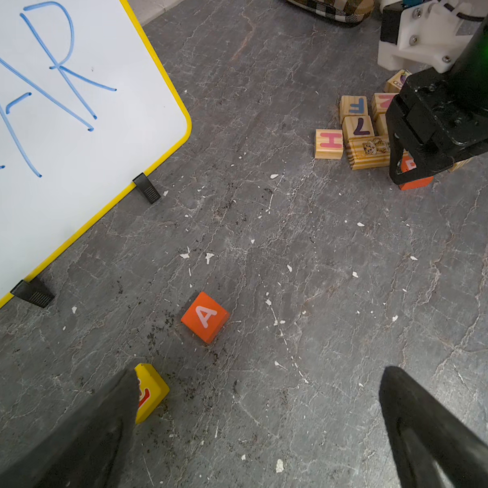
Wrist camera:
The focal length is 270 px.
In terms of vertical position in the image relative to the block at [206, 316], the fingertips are further down.
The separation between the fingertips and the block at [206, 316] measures 149 mm.
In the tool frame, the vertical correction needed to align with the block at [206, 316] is 79 mm down.
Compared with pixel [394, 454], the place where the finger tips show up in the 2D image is higher.
